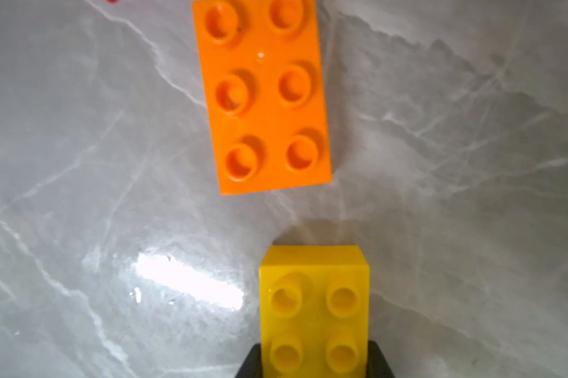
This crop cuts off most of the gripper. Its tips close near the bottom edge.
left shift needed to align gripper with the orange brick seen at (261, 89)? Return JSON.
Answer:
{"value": true}
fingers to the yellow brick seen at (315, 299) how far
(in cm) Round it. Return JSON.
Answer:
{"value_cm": 3}
